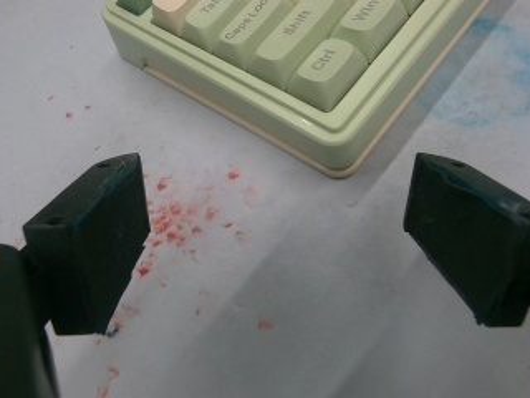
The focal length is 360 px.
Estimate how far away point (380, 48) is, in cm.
12.0
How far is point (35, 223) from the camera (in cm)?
7.0
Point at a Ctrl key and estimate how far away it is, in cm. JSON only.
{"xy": [325, 70], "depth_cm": 11.4}
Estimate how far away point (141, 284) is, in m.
0.135
